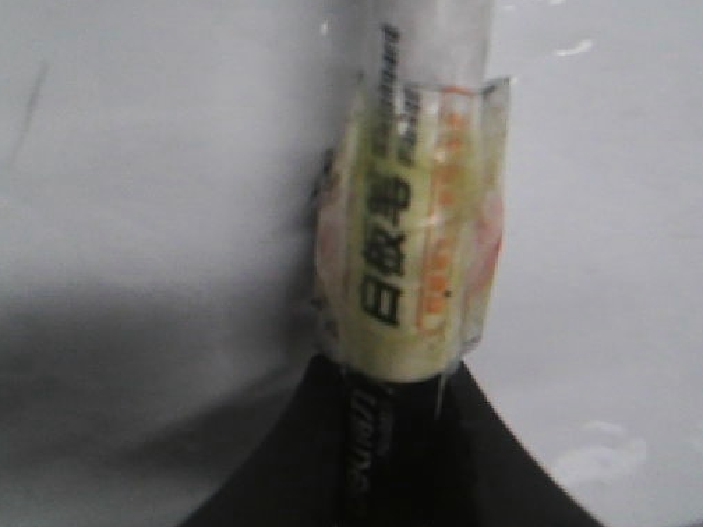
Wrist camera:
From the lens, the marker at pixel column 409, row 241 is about 8.7cm away.
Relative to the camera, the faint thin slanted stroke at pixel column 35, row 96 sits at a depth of 10.8cm.
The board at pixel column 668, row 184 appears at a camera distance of 12.9cm.
